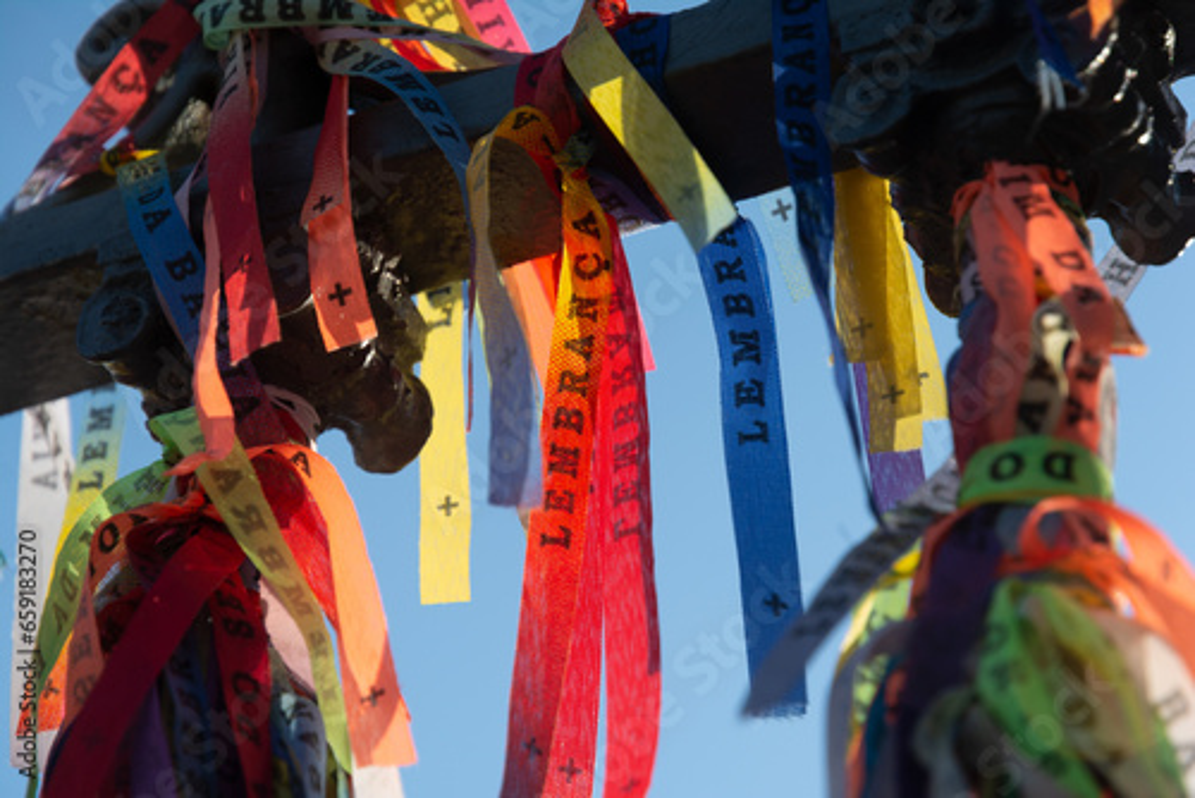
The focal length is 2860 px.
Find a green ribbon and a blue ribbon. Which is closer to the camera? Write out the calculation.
Green ribbon: at (1033, 471), depth ≈ 48.1 cm
Blue ribbon: at (756, 443), depth ≈ 57.2 cm
Comparison: 48.1 < 57.2
Closer: green ribbon
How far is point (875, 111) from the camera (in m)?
0.550
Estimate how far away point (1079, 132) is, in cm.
54.5
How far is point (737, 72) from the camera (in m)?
0.590
